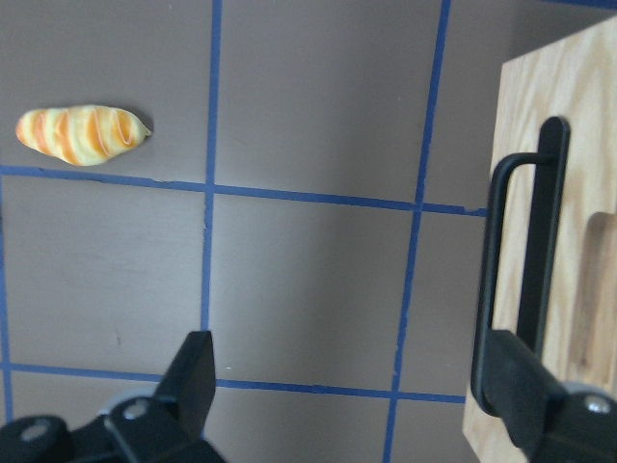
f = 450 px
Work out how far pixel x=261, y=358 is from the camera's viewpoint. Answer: around 553 millimeters
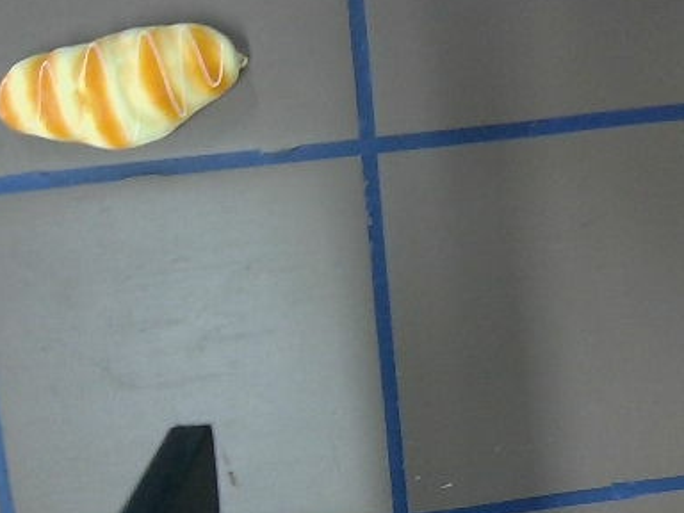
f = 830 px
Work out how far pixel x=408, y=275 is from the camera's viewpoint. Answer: around 507 millimeters
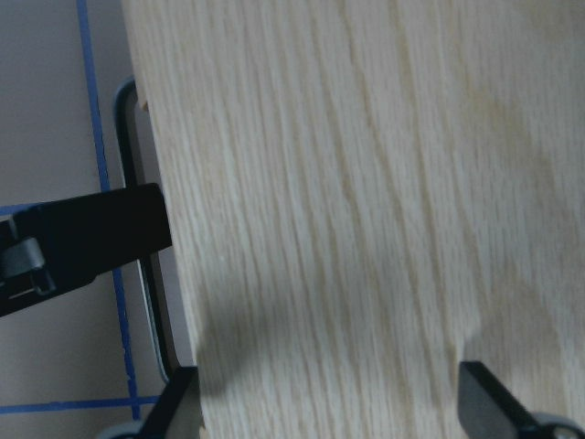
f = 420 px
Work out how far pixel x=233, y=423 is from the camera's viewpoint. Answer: around 157 millimeters
